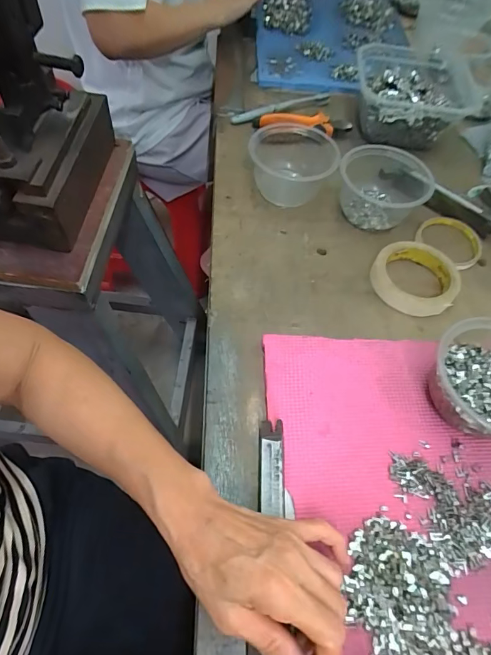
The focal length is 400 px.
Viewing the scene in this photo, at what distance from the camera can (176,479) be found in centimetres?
29.2

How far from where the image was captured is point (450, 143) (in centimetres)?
64.5

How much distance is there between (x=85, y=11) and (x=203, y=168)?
0.328m

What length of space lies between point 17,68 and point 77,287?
0.235 metres

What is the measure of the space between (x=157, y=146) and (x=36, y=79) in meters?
0.420

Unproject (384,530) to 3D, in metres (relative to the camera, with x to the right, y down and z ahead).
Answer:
(0.115, 0.167, 0.330)

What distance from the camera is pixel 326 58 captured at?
2.550 ft

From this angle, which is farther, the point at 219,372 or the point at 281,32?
the point at 281,32

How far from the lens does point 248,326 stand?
440mm

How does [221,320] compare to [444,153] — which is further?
[444,153]

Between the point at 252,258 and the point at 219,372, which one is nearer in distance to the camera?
the point at 219,372

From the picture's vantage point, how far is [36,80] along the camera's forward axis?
1.426 ft

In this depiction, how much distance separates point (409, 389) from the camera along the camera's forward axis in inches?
16.11

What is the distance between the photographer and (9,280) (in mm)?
495

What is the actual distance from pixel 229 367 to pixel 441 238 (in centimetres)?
35.5

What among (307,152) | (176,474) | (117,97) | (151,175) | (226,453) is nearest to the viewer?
(176,474)

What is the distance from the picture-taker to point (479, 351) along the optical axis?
40.4cm

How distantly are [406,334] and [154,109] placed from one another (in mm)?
670

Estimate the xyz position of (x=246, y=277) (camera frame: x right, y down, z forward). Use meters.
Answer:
(0.001, -0.058, 0.474)

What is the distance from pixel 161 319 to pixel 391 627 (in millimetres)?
1013

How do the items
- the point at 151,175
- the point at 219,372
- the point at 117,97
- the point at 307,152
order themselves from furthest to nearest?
1. the point at 151,175
2. the point at 117,97
3. the point at 307,152
4. the point at 219,372

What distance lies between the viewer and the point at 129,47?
73.3 cm

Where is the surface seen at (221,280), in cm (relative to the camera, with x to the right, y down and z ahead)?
(-2.8, -5.4, 46.6)
